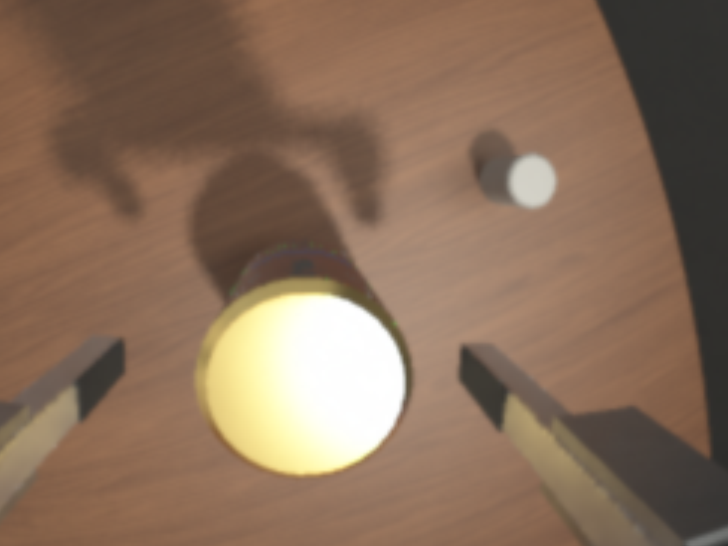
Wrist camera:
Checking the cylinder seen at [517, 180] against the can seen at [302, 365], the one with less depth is the can.
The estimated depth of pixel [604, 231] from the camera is 12in.
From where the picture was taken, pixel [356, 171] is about 11in away.
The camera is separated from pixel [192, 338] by 11in.
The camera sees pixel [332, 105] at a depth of 11in.
